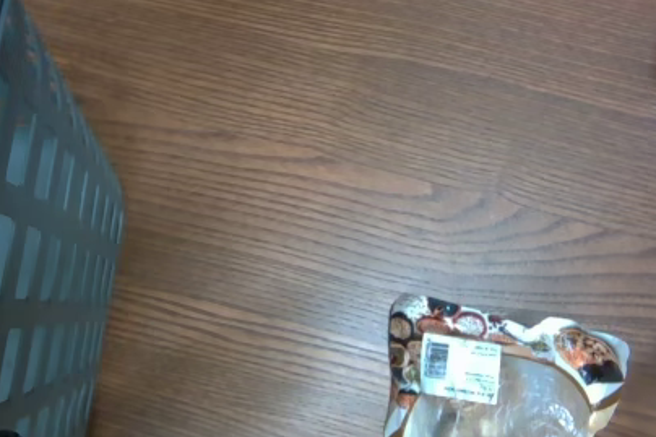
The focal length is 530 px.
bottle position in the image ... bottle not found
white barcode label in view ... Y
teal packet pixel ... not in the image
